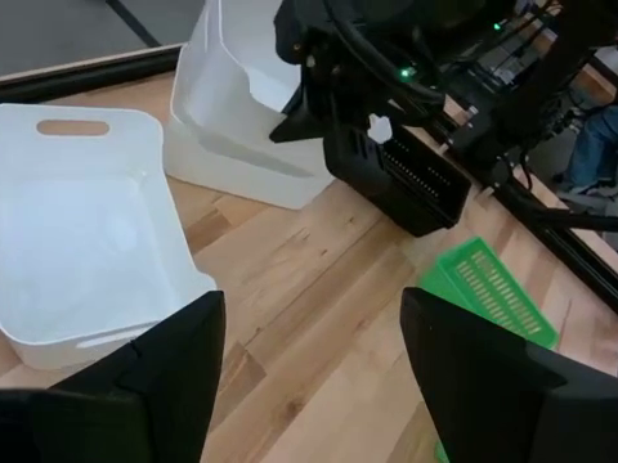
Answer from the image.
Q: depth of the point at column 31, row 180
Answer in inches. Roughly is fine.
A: 14
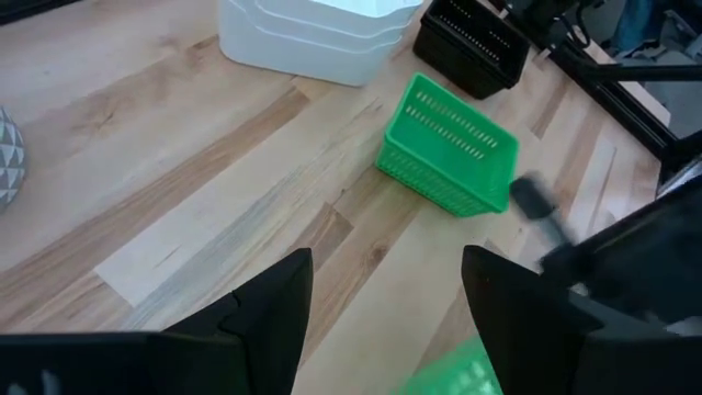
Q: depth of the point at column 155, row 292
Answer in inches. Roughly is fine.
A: 11
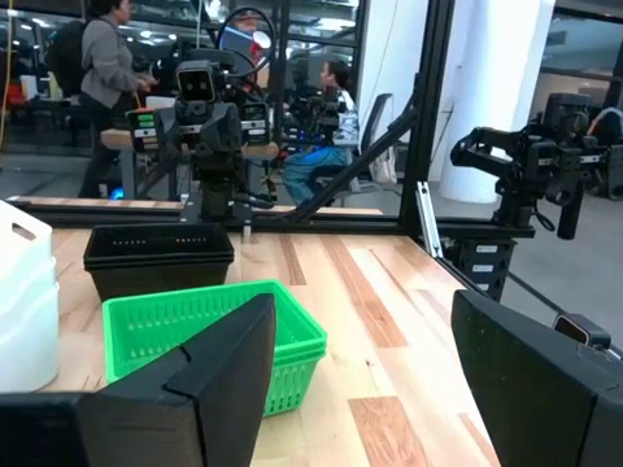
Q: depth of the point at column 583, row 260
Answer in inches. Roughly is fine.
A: 129
